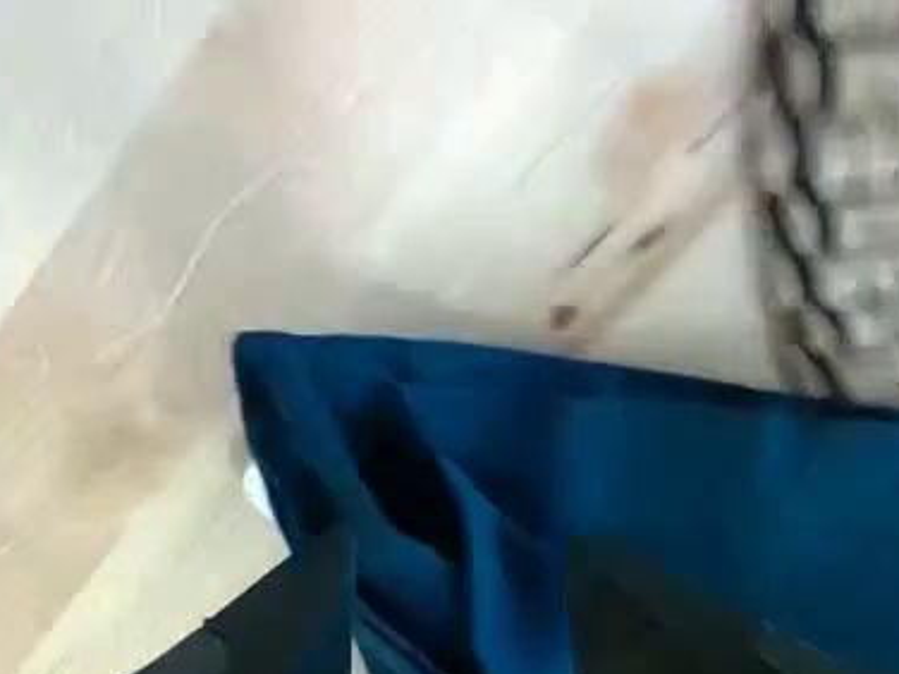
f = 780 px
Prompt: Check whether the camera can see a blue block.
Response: no

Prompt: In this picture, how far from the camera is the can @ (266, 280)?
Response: no can visible

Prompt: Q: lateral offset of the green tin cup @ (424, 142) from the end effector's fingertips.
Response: not in frame

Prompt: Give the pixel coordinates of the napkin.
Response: (780, 527)

